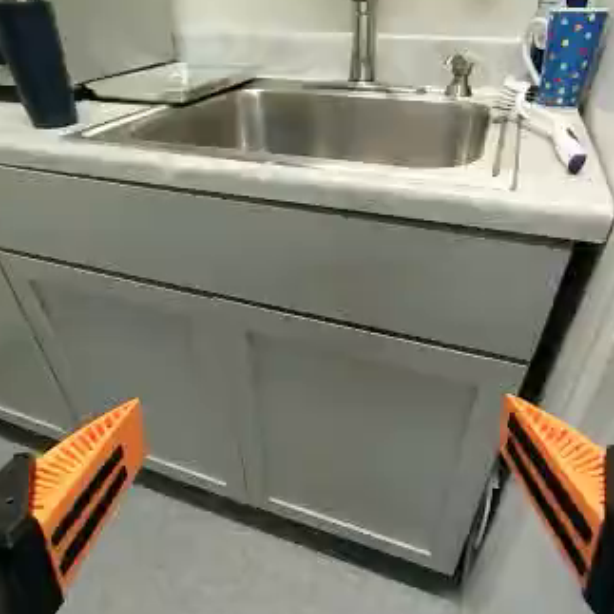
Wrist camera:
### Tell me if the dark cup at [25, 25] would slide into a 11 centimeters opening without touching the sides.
yes

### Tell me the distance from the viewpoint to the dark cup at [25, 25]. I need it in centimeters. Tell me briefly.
The dark cup at [25, 25] has a depth from the camera of 60.3 centimeters.

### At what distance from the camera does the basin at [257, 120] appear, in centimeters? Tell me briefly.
The range from the camera to the basin at [257, 120] is 95.4 centimeters.

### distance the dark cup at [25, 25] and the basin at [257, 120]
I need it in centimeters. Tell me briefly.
The dark cup at [25, 25] and the basin at [257, 120] are 44.2 centimeters apart.

